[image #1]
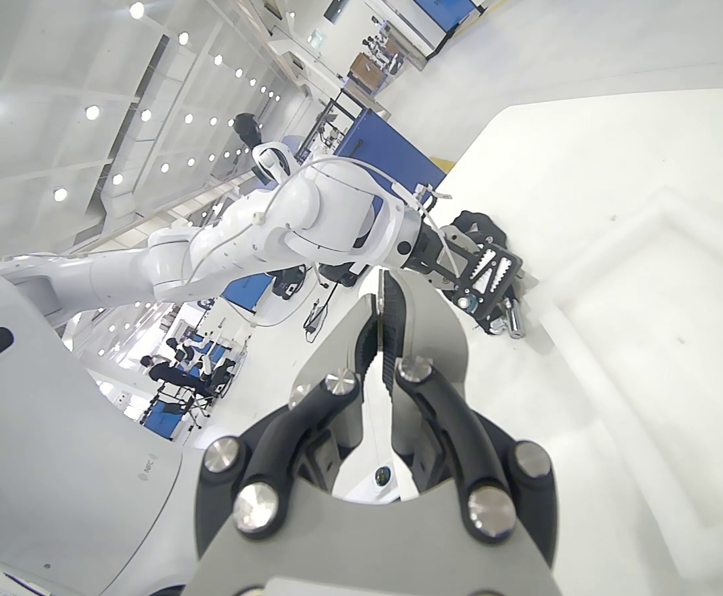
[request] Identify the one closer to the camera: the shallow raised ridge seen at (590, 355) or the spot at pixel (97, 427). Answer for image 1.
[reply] the shallow raised ridge seen at (590, 355)
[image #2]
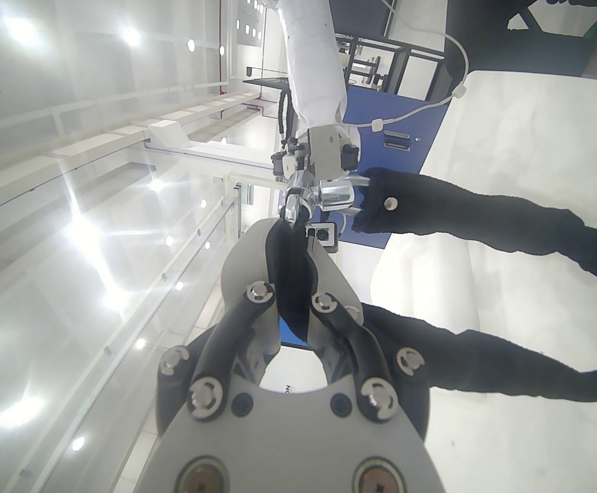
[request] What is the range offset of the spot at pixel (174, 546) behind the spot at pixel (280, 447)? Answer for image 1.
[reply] 32.7 centimetres
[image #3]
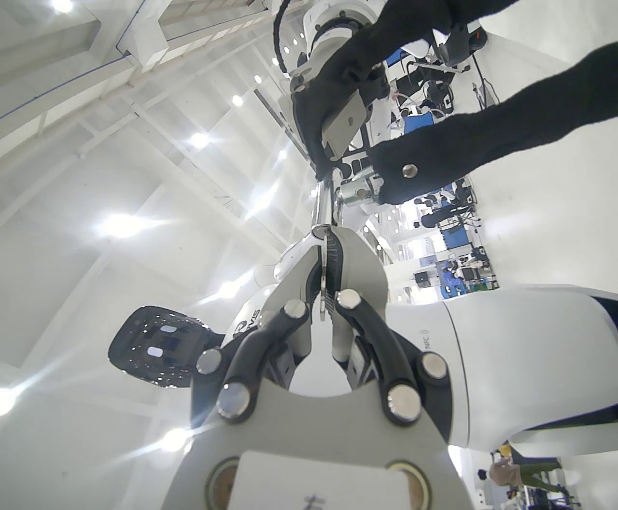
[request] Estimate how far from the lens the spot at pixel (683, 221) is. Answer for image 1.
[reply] 26.4 centimetres
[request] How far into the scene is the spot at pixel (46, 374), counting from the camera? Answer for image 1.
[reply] 37.5 centimetres
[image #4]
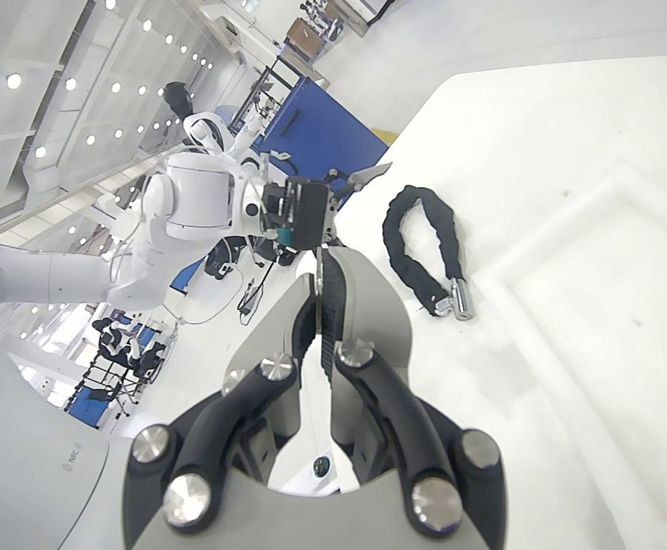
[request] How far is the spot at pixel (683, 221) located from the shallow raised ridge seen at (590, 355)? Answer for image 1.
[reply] 16.0 centimetres
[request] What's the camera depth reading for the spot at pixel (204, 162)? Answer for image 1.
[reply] 587.5 centimetres
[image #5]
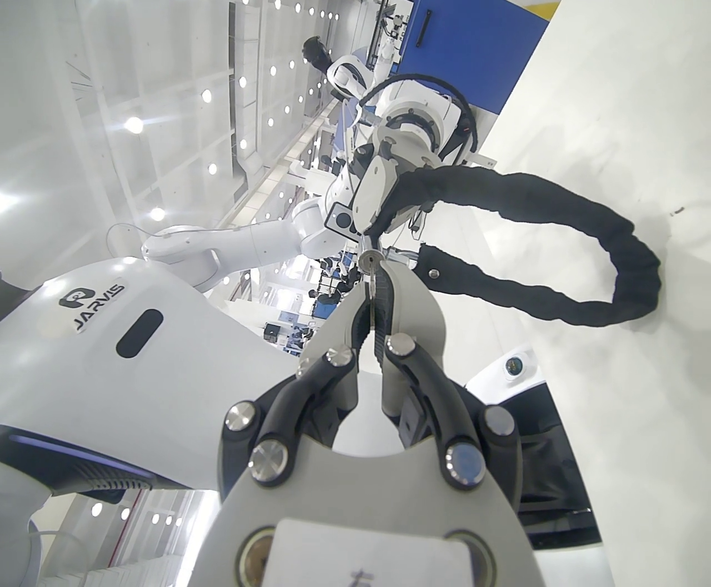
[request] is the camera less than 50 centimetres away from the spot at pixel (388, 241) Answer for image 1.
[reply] yes
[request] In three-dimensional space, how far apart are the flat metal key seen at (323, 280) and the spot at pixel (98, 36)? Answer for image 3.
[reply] 406.3 centimetres
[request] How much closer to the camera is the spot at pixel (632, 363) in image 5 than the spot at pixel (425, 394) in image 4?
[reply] 15.1 centimetres
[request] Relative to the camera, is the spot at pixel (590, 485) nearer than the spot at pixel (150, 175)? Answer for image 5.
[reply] yes
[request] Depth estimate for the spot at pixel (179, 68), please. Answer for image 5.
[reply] 318.9 centimetres
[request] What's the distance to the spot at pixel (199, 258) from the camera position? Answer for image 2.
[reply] 453.5 centimetres
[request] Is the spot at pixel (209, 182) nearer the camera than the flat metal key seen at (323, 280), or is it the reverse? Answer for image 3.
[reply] the flat metal key seen at (323, 280)
